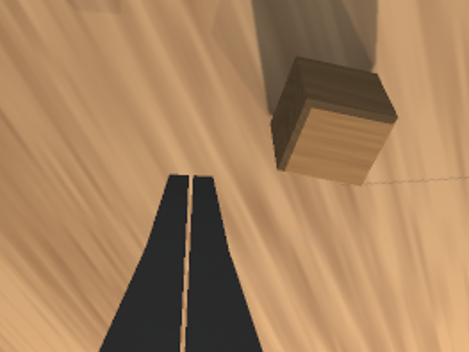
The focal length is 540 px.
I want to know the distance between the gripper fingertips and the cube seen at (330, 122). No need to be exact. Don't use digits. Three centimetres.
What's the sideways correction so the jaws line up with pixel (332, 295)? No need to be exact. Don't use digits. Five centimetres to the right.
